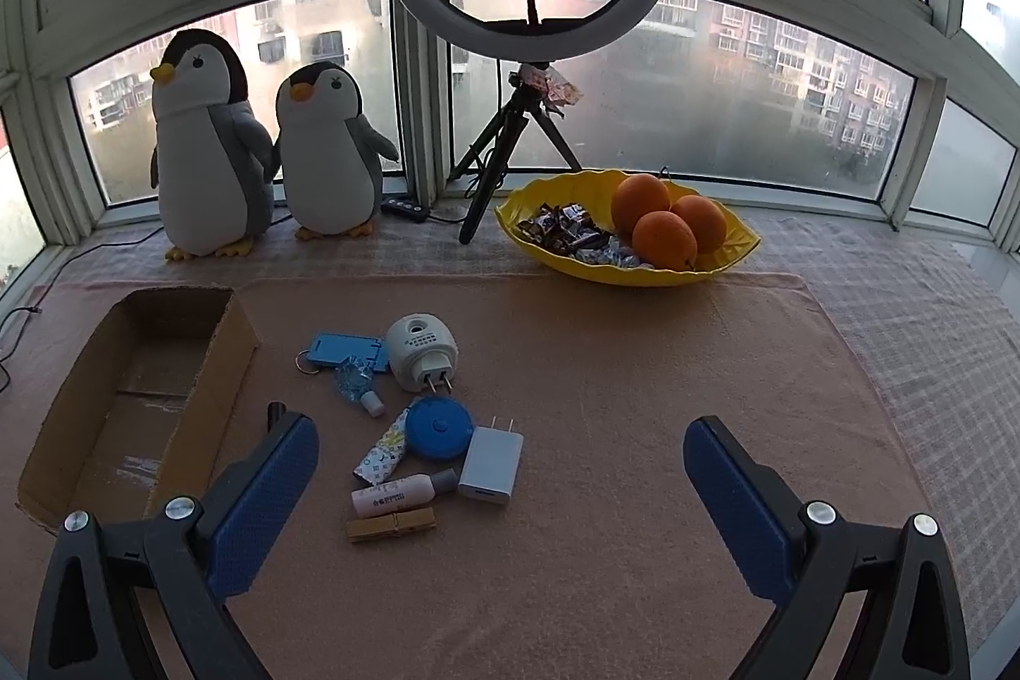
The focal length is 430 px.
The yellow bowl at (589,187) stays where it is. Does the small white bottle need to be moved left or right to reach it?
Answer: Right
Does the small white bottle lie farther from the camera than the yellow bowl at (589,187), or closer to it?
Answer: Closer
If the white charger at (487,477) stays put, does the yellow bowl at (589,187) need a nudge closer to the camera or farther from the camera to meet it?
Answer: Closer
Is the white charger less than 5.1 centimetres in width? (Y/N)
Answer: Y
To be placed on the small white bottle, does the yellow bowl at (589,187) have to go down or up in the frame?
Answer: Down
